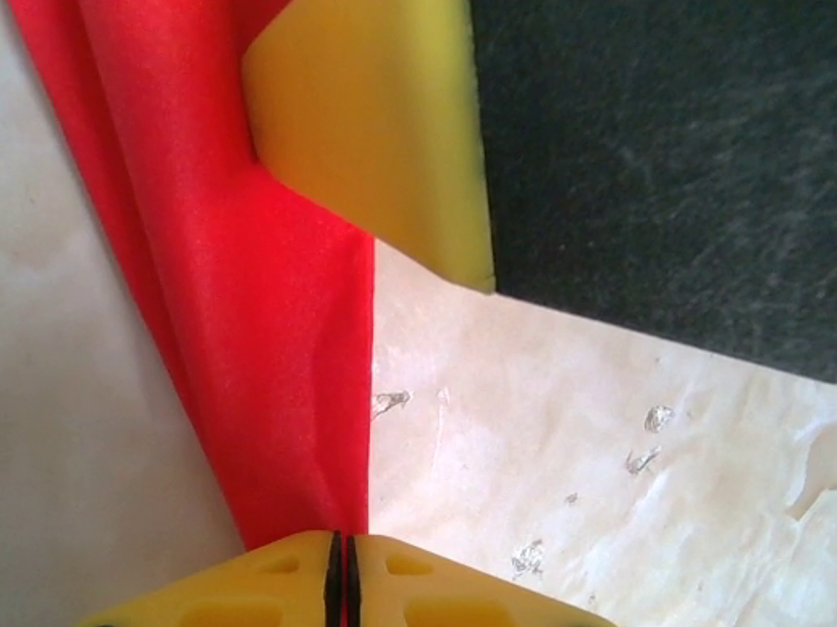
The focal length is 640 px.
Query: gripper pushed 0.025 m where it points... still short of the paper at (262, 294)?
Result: Nope
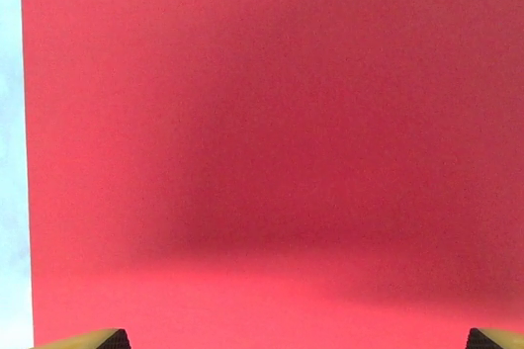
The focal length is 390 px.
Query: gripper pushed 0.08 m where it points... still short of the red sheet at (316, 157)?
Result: Nope
